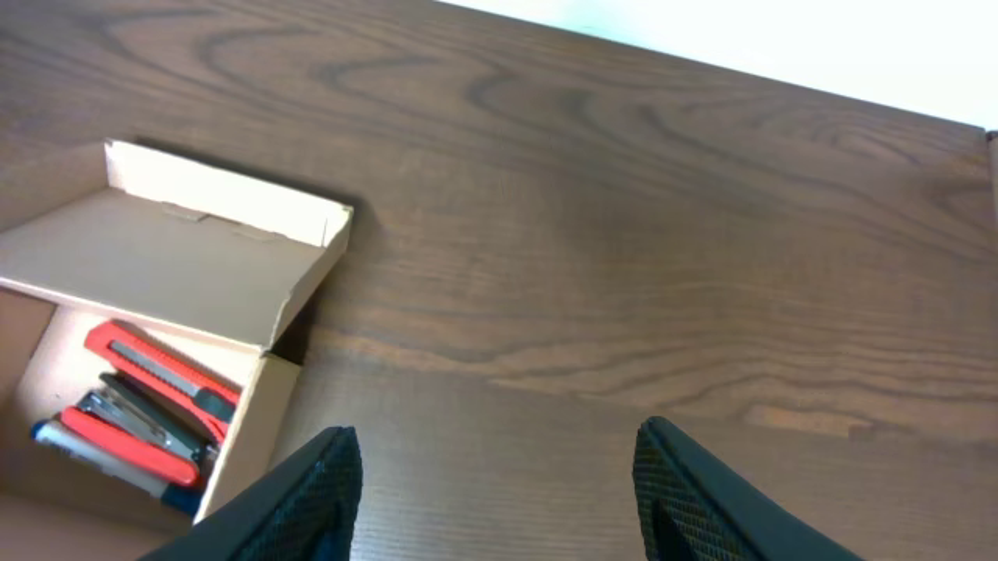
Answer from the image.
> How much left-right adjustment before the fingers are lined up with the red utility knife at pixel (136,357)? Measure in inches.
Left: 10.5 inches.
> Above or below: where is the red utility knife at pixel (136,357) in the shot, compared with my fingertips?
Above.
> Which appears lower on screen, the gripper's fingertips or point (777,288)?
The gripper's fingertips.
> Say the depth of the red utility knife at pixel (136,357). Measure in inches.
14.6 inches.
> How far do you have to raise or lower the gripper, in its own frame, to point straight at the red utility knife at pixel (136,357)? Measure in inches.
Down: 5.4 inches.
